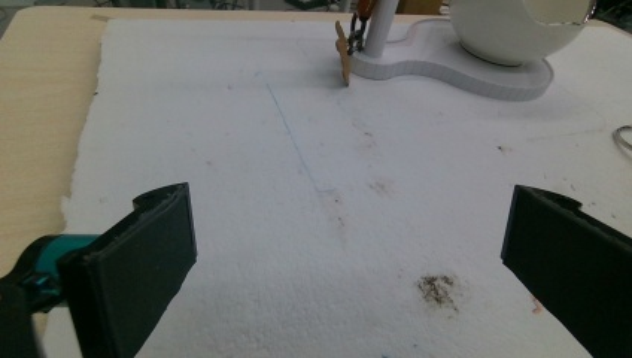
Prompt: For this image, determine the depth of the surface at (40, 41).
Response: 31.1cm

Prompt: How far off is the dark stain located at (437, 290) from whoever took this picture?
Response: 17.3cm

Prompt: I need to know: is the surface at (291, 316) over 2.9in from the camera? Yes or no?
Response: yes

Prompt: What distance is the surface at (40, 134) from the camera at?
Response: 23.0cm

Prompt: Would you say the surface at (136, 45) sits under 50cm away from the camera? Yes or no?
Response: yes

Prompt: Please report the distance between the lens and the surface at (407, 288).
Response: 17.1cm

